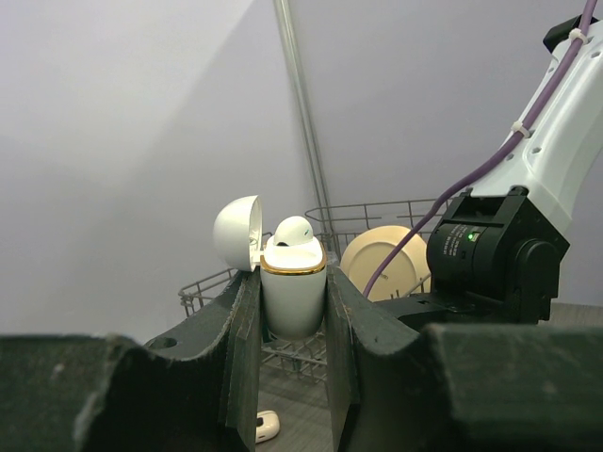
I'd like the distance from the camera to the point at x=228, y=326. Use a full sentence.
The camera is separated from the point at x=228, y=326 by 8.4 centimetres.
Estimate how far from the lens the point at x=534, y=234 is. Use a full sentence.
From the viewpoint of this photo, the point at x=534, y=234 is 24.6 centimetres away.
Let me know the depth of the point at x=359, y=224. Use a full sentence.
From the look of it, the point at x=359, y=224 is 103.0 centimetres from the camera.
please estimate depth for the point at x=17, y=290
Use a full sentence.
Along the camera's viewing axis, the point at x=17, y=290 is 57.9 centimetres out.
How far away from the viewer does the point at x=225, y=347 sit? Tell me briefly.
The depth of the point at x=225, y=347 is 7.3 centimetres.
